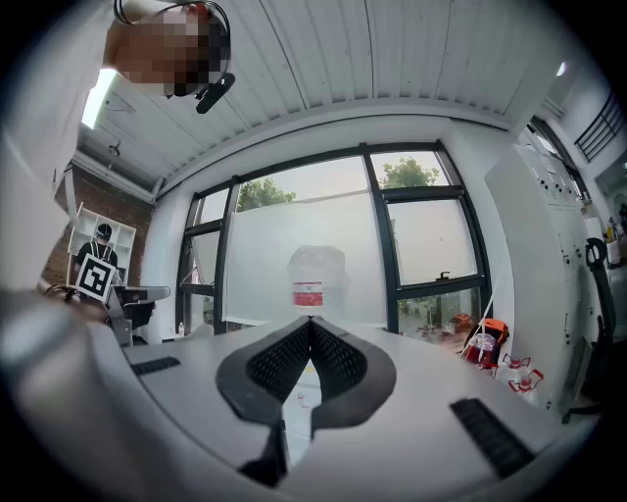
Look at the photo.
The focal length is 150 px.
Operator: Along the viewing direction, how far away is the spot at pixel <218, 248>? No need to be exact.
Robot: Maybe 1.49 meters.
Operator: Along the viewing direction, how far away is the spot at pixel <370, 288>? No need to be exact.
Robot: Maybe 1.10 meters.
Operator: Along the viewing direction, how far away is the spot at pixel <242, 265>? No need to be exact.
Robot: Maybe 1.48 meters.
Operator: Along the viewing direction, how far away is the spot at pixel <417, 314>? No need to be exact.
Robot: Maybe 1.06 meters.
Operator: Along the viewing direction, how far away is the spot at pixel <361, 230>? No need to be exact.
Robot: Maybe 1.23 meters.
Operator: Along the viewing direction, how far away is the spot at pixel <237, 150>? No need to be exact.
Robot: Maybe 1.44 meters.
